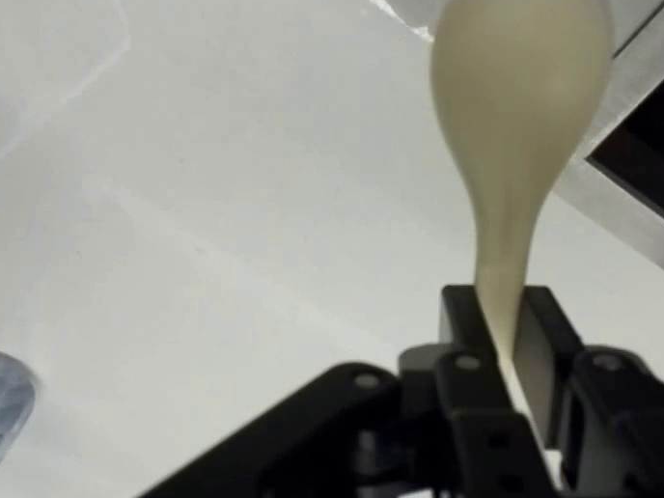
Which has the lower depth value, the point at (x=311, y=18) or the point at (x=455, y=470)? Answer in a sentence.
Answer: In the comparison between the point at (x=311, y=18) and the point at (x=455, y=470), the closer to the camera is the point at (x=455, y=470).
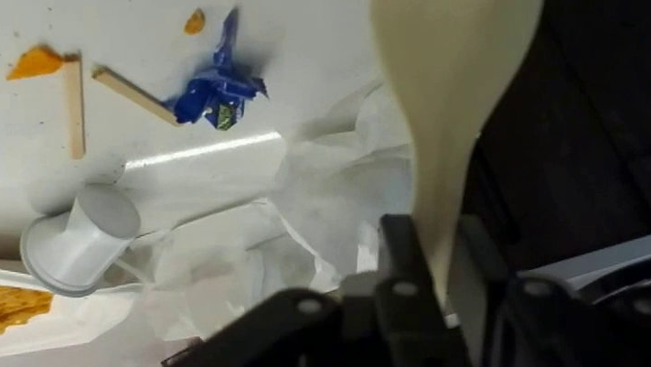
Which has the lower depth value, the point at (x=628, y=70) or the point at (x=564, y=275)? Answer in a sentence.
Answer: In the comparison between the point at (x=628, y=70) and the point at (x=564, y=275), the closer to the camera is the point at (x=564, y=275).
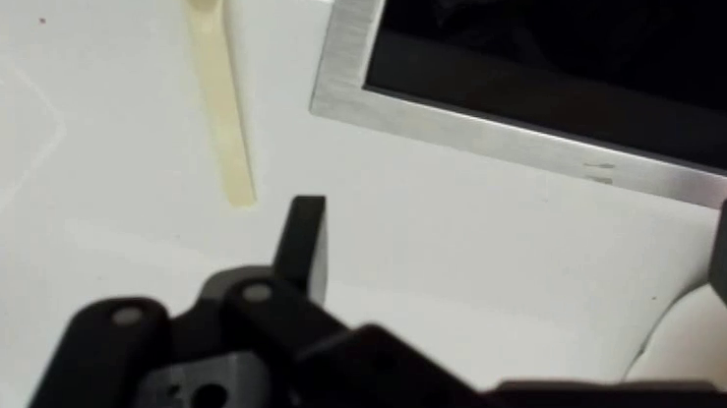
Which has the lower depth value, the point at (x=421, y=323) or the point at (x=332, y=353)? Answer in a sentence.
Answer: In the comparison between the point at (x=421, y=323) and the point at (x=332, y=353), the closer to the camera is the point at (x=332, y=353).
